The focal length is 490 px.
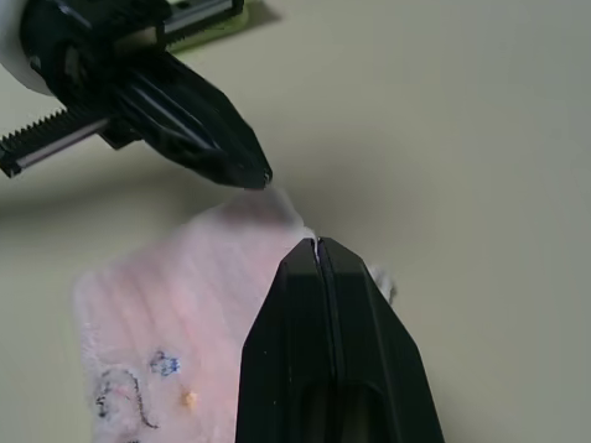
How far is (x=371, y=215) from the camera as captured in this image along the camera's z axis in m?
0.28

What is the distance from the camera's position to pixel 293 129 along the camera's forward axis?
0.34 m

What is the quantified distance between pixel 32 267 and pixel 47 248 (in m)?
0.02

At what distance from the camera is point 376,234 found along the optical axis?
10.64 inches

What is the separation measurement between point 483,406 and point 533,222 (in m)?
0.10

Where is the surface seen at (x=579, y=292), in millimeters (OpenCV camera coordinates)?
(130, 33, 226)

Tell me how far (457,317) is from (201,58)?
0.29m

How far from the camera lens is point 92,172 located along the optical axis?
0.34 m

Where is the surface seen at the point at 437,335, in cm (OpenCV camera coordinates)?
(6.6, 5.3, 22.9)

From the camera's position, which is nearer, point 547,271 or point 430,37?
point 547,271

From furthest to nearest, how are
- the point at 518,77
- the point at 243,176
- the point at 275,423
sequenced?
the point at 518,77 > the point at 243,176 > the point at 275,423

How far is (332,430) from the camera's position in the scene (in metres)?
0.09

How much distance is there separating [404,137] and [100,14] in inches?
7.40

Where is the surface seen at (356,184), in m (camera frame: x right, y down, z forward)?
(0.036, -0.022, 0.295)

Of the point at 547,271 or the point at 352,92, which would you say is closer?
the point at 547,271

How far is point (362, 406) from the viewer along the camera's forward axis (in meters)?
0.09

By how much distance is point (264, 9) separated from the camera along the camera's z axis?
43.9 cm

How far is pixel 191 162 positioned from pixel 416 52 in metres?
0.22

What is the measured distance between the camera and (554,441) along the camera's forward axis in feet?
0.64

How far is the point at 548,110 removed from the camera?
0.970 feet

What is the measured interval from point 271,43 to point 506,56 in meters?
0.18

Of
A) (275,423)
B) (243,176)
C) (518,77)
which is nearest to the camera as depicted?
(275,423)

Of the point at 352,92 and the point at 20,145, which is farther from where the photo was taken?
the point at 352,92
